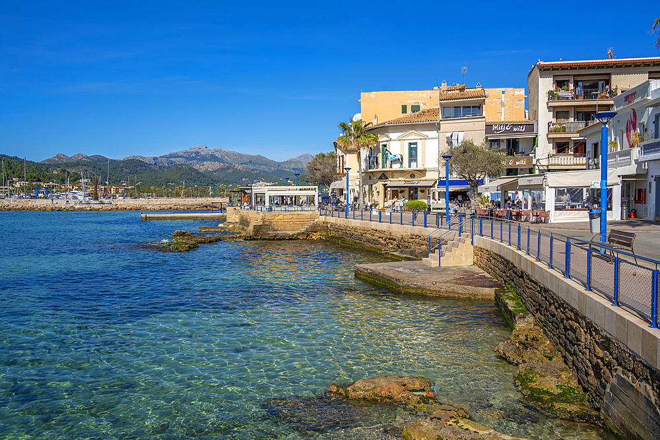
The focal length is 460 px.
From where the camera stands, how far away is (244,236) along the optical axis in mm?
40969

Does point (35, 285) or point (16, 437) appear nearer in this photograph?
point (16, 437)

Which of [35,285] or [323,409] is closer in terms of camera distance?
[323,409]

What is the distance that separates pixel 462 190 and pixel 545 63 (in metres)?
14.2

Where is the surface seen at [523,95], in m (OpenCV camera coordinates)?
(22.26, -14.33, 53.34)

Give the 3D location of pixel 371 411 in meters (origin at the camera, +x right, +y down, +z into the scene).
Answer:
(0.71, 3.25, 7.89)

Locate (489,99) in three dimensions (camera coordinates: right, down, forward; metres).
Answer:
(18.42, -13.88, 53.66)

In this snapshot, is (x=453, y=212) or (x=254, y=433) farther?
(x=453, y=212)

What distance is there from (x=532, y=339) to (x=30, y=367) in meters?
11.3

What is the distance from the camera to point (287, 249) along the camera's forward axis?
33.8 metres

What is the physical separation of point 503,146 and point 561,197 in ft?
71.0

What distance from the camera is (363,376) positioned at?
31.3 feet

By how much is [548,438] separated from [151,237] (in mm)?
44335

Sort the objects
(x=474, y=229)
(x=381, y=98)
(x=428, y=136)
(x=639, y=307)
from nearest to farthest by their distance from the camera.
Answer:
(x=639, y=307) < (x=474, y=229) < (x=428, y=136) < (x=381, y=98)

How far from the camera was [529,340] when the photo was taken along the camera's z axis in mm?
10422

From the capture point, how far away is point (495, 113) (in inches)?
2109

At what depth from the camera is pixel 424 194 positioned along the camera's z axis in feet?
155

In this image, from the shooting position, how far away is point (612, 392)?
22.7ft

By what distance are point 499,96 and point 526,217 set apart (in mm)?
31000

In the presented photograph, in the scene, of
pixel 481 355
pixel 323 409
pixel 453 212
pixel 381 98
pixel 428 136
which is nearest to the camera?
pixel 323 409

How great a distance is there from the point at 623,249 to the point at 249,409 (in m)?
9.70

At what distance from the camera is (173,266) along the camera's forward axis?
1033 inches

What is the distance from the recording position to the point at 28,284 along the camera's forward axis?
2108 cm
